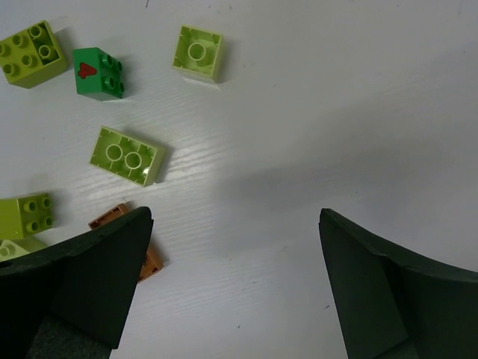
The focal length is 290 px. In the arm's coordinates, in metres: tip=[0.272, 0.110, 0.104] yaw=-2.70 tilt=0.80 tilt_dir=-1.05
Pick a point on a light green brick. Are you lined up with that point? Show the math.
Light green brick: pixel (131, 158)
Where the gripper would land if lowered vertically: (249, 192)
Gap right in the picture ≈ -0.090 m
Gap up in the picture ≈ 0.027 m
Picture right, in the arm's axes = (cos(yaw), sin(yaw)) = (cos(-2.70), sin(-2.70)) = (-0.904, -0.427)
Picture up, in the arm's axes = (-sin(yaw), cos(yaw)) = (0.427, -0.904)
Move = gap right × picture right + gap up × picture up = -0.090 × (-0.904, -0.427) + 0.027 × (0.427, -0.904) = (0.093, 0.014) m
New position = tip + move = (0.272, 0.110) + (0.093, 0.014) = (0.365, 0.124) m
Distance to move = √(0.093² + 0.014²) = 0.094 m
Lined up (within 0.02 m)? 0.094 ≥ 0.02, so no
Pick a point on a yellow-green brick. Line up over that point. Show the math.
Yellow-green brick: pixel (32, 57)
Where the gripper would land if lowered vertically: (249, 192)
Gap right in the picture ≈ -0.162 m
Gap up in the picture ≈ 0.103 m
Picture right, in the arm's axes = (cos(yaw), sin(yaw)) = (cos(-2.70), sin(-2.70)) = (-0.904, -0.427)
Picture up, in the arm's axes = (-sin(yaw), cos(yaw)) = (0.427, -0.904)
Move = gap right × picture right + gap up × picture up = -0.162 × (-0.904, -0.427) + 0.103 × (0.427, -0.904) = (0.190, -0.024) m
New position = tip + move = (0.272, 0.110) + (0.190, -0.024) = (0.462, 0.086) m
Distance to move = √(0.190² + (-0.024)²) = 0.192 m
Lined up to begin with (within 0.02 m)? 0.192 ≥ 0.02, so no
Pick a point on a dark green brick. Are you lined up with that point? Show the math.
Dark green brick: pixel (98, 71)
Where the gripper would land if lowered vertically: (249, 192)
Gap right in the picture ≈ -0.106 m
Gap up in the picture ≈ 0.090 m
Picture right, in the arm's axes = (cos(yaw), sin(yaw)) = (cos(-2.70), sin(-2.70)) = (-0.904, -0.427)
Picture up, in the arm's axes = (-sin(yaw), cos(yaw)) = (0.427, -0.904)
Move = gap right × picture right + gap up × picture up = -0.106 × (-0.904, -0.427) + 0.090 × (0.427, -0.904) = (0.134, -0.036) m
New position = tip + move = (0.272, 0.110) + (0.134, -0.036) = (0.406, 0.074) m
Distance to move = √(0.134² + (-0.036)²) = 0.139 m
Lined up (within 0.02 m)? 0.139 ≥ 0.02, so no
